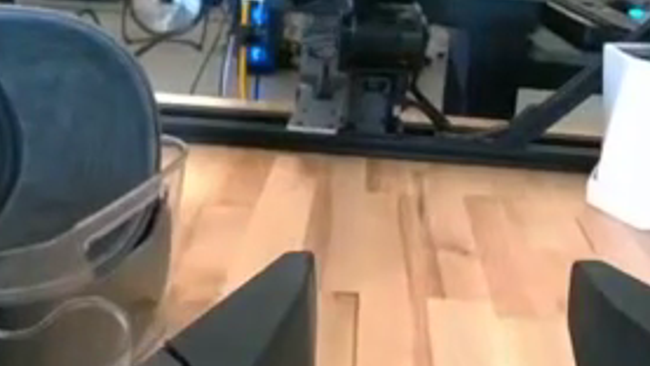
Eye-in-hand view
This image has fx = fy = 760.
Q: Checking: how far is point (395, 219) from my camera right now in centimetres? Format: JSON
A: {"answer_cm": 52.2}
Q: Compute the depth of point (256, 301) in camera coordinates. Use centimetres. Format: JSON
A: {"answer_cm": 8.9}
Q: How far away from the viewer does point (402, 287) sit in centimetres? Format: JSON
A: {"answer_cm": 44.2}
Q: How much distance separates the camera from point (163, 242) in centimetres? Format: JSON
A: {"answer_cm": 40.5}
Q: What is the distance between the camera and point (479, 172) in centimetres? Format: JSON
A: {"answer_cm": 60.6}
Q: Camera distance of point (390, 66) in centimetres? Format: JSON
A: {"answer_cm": 63.9}
